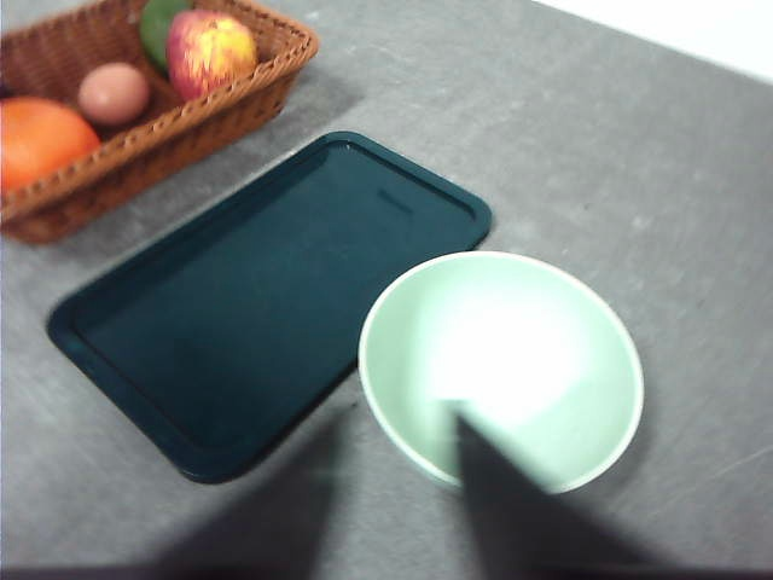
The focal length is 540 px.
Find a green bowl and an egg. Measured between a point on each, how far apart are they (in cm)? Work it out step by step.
Green bowl: at (495, 337), depth ≈ 33.9 cm
Egg: at (114, 93), depth ≈ 41.5 cm
Gap across the image ≈ 32.8 cm
Depth gap = 41.5 − 33.9 = 7.6 cm
Distance = √(gap across the image² + depth gap²) = √(32.8² + 7.6²) = 33.7 cm
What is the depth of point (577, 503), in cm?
28.2
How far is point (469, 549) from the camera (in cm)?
9.4
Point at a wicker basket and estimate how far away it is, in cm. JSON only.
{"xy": [175, 133], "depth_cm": 36.4}
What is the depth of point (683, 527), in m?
0.275
